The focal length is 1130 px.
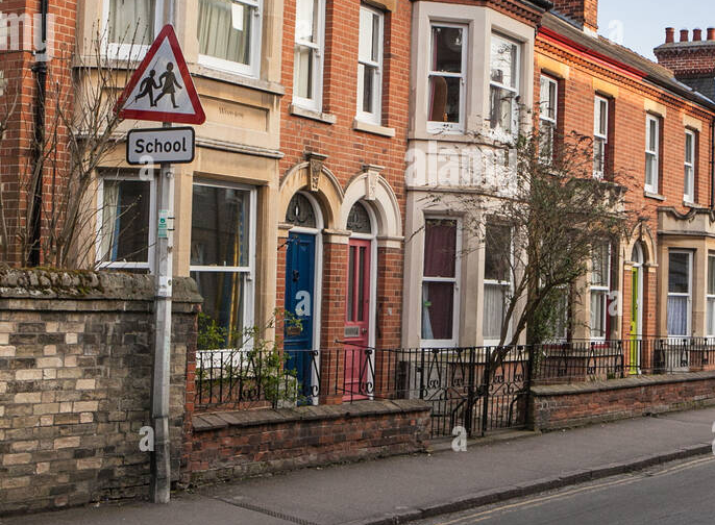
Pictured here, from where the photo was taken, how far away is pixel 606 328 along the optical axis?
24.2 metres

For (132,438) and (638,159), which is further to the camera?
(638,159)

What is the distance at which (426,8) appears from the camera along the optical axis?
1818 centimetres

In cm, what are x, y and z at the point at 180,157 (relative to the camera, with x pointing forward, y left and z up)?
(988, 151, 91)

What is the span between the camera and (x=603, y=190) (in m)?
16.1

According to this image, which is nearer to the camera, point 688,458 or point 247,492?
point 247,492

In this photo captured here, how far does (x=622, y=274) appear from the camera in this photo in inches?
973

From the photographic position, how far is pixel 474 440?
578 inches

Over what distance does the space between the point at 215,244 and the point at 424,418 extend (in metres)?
3.40

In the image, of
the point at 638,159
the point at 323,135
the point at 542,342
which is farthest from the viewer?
the point at 638,159

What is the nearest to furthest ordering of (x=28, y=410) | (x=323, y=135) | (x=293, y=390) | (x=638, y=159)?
(x=28, y=410) → (x=293, y=390) → (x=323, y=135) → (x=638, y=159)

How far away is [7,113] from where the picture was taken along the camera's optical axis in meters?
12.7

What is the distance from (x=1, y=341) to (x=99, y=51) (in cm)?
446

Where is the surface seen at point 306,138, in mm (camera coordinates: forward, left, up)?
(15957, 703, 1755)

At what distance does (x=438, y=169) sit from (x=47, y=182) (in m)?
7.22

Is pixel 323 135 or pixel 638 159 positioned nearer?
pixel 323 135

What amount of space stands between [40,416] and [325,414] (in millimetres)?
3432

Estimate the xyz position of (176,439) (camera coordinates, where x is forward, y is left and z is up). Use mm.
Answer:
(10587, 1637, -1608)

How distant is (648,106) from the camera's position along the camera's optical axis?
25.5m

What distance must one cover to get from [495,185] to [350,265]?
2.79 metres

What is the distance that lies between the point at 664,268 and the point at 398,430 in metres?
15.1

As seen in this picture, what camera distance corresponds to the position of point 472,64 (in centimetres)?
1831

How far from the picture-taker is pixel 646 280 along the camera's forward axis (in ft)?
85.8
